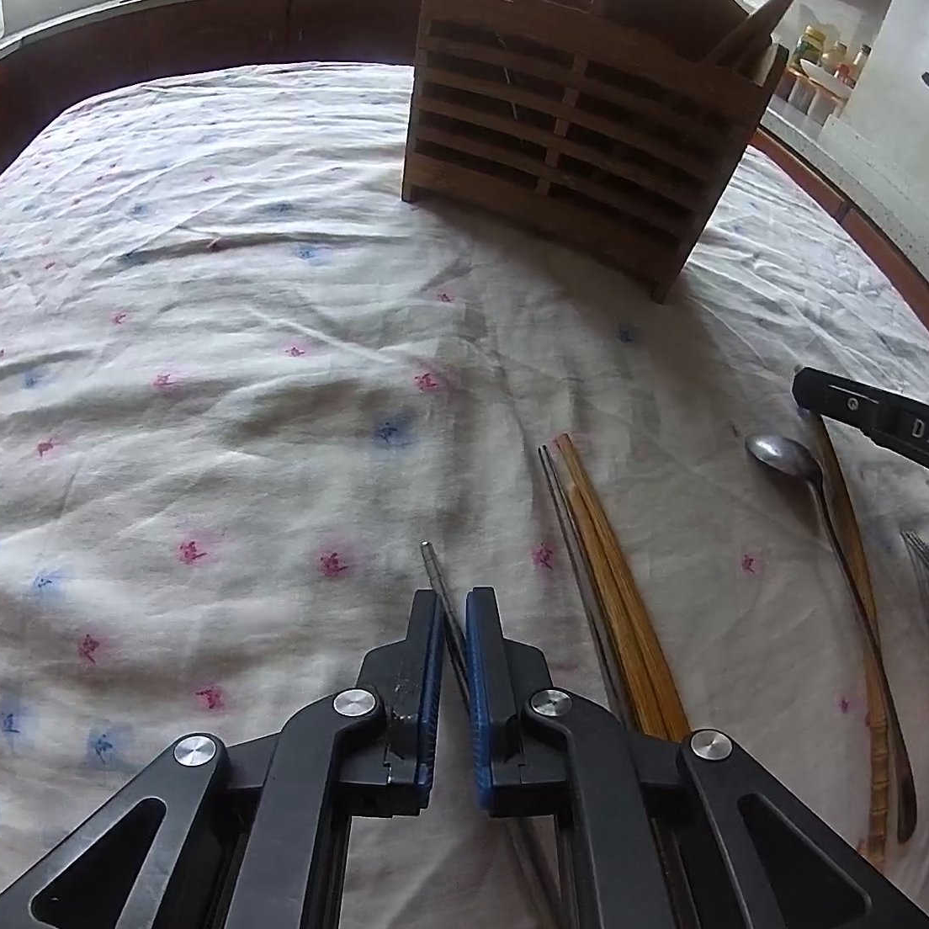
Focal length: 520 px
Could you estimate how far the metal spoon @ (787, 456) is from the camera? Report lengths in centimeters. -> Roughly 17.0 cm
